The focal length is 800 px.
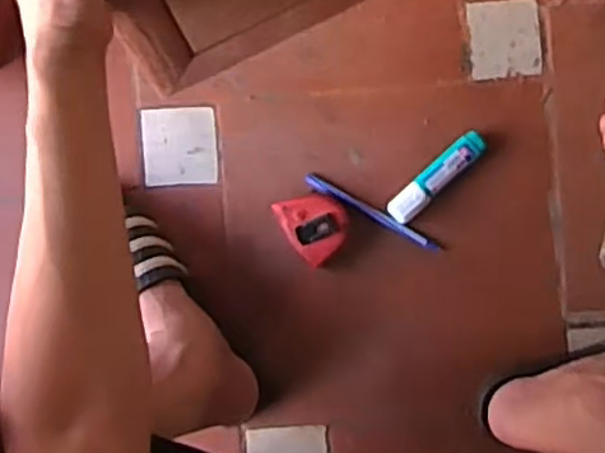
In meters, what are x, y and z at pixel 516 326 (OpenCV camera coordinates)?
(0.197, 0.092, 0.735)

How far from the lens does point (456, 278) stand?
0.736 meters

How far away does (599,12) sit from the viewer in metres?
0.725

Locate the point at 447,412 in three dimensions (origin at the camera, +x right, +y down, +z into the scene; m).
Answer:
(0.134, 0.172, 0.736)

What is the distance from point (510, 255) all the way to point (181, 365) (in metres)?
0.320

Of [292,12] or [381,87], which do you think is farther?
[381,87]

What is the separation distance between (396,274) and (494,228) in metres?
0.100

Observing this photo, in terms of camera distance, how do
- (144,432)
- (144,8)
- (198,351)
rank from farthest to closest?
1. (198,351)
2. (144,8)
3. (144,432)

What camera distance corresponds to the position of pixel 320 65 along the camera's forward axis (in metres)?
0.722

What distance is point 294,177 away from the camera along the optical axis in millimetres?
722

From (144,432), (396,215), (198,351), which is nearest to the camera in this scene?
(144,432)

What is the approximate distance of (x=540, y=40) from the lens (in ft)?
2.390

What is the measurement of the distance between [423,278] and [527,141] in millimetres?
157

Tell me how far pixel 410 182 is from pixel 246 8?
22.1 cm

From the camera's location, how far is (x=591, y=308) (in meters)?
0.734

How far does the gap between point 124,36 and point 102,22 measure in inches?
3.03

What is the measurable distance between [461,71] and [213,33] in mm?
244

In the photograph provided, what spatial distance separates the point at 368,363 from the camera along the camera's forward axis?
73.8 centimetres

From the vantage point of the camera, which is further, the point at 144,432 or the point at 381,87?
the point at 381,87

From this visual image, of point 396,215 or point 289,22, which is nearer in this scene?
point 289,22

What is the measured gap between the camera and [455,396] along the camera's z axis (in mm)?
736

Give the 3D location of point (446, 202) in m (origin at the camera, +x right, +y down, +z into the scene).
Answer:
(0.132, -0.022, 0.734)
